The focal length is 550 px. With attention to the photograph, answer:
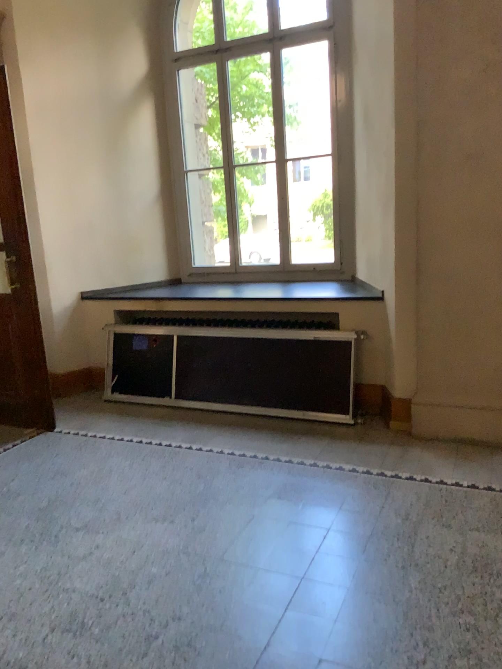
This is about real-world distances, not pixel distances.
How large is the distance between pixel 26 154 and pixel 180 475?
8.58 feet

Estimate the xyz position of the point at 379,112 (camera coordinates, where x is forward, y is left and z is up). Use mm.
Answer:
(3674, -859, 1429)

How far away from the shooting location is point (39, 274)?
4.44 m

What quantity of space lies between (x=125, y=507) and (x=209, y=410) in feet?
5.07

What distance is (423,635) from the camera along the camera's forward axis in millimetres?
1984

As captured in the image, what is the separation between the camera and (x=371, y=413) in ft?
13.6

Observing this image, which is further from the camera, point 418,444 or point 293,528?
point 418,444

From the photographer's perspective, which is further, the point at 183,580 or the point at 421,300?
the point at 421,300

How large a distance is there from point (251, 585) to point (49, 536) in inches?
43.7

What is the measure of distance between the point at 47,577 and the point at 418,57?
3396mm

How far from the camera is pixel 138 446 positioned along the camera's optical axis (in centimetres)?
388

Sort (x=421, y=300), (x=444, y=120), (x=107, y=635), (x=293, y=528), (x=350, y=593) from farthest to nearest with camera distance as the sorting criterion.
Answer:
(x=421, y=300)
(x=444, y=120)
(x=293, y=528)
(x=350, y=593)
(x=107, y=635)

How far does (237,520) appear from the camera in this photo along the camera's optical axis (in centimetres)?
283

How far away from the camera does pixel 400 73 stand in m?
3.34

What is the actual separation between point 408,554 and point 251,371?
216 cm

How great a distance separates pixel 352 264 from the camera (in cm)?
437

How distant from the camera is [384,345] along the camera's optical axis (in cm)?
407

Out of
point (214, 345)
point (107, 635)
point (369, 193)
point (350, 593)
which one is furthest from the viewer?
point (214, 345)

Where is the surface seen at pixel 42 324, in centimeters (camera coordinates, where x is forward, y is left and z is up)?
(490, 185, 3)

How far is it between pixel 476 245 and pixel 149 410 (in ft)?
9.29

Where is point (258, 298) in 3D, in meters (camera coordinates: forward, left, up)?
(4.50, -0.07, 0.24)

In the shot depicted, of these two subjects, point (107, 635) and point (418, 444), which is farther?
point (418, 444)

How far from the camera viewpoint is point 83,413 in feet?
15.2
